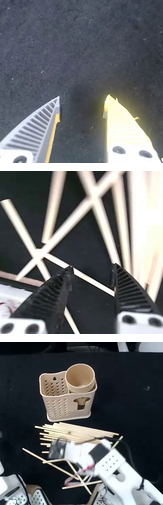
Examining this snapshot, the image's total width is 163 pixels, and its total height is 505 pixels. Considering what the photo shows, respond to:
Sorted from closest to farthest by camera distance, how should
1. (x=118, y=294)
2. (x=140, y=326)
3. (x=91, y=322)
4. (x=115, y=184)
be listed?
(x=140, y=326) < (x=118, y=294) < (x=115, y=184) < (x=91, y=322)

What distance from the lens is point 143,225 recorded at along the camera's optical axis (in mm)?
152

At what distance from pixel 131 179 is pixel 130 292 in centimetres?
9.8

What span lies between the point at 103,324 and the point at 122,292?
130 mm

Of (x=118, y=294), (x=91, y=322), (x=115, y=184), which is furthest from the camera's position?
(x=91, y=322)

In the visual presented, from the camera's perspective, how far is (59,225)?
15.2cm

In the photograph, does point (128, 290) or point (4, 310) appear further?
point (4, 310)

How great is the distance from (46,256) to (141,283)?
4.43 inches

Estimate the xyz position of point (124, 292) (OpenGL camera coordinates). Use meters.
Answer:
(0.027, -0.026, -0.099)

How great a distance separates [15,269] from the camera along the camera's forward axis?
174 millimetres

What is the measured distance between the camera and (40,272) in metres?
0.17

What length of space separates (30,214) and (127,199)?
0.09 meters

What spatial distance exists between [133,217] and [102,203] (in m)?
0.03

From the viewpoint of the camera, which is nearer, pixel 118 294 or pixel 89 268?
pixel 118 294

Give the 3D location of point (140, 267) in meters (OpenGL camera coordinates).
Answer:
(0.065, -0.016, -0.170)

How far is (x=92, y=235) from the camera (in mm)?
157

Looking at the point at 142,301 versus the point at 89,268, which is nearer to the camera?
the point at 142,301

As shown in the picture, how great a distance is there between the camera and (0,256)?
0.17 metres

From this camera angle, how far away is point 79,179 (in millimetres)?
136

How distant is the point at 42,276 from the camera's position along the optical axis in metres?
0.18

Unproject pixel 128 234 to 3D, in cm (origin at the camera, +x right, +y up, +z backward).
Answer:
(4.7, 1.8, -15.5)

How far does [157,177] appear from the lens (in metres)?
0.13

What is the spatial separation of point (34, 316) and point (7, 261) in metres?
0.11
